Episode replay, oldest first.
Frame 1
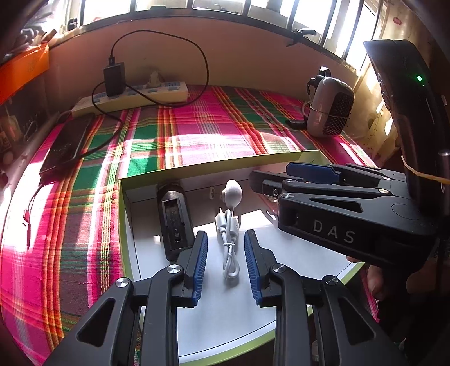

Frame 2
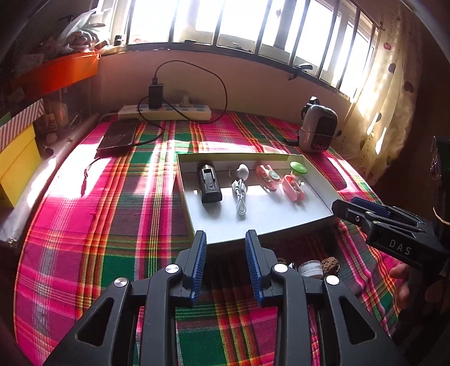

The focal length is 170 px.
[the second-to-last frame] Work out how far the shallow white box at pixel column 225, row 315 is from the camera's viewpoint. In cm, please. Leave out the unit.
10.8
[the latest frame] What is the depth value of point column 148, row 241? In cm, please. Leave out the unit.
17.2
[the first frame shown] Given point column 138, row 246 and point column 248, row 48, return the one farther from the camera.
point column 248, row 48
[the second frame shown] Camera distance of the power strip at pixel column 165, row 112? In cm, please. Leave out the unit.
40.0
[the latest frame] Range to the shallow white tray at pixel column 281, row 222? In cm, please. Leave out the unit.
22.8
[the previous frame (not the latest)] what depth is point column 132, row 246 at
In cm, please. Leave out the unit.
12.4
